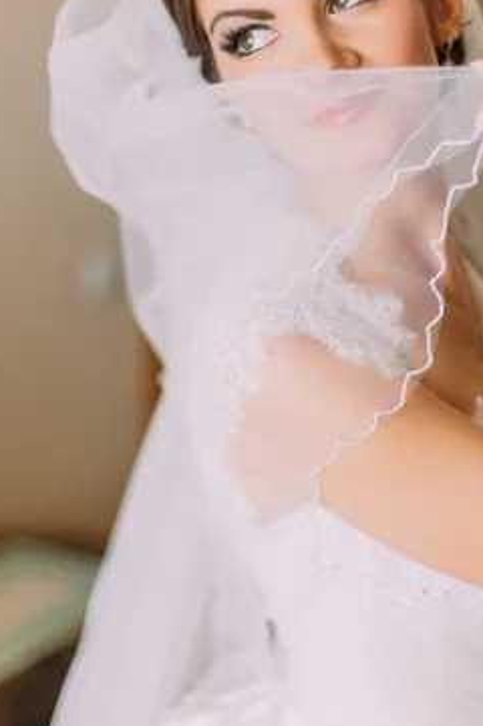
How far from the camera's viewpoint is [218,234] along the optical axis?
90 centimetres

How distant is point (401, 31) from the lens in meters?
0.89

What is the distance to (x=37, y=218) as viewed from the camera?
6.30 feet

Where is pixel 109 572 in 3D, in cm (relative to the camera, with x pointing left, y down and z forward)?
(12, 20, 104)

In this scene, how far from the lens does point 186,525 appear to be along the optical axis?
3.31 ft

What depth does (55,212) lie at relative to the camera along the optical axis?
1.93 m

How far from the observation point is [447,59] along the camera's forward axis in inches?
40.9

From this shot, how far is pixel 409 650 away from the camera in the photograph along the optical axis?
2.89 feet

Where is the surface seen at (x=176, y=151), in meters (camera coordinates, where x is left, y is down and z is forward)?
(0.05, -0.17, 0.89)

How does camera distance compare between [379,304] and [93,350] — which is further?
[93,350]

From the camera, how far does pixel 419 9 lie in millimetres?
922

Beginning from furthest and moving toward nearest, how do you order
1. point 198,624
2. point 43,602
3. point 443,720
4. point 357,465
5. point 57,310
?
point 57,310
point 43,602
point 198,624
point 443,720
point 357,465

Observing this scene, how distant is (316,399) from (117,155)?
0.32m

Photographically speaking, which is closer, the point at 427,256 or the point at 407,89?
the point at 407,89

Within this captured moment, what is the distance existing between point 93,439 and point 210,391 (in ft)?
4.17

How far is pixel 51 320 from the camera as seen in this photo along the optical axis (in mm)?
1986

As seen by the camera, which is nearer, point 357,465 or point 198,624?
point 357,465

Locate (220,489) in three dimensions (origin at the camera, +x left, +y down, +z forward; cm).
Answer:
(2, 10, 89)

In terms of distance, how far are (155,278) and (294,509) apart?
31cm

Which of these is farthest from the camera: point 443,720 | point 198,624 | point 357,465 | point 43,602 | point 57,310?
point 57,310

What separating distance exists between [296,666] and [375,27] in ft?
1.78

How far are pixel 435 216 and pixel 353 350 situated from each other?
21cm

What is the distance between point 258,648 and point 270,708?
0.07 m
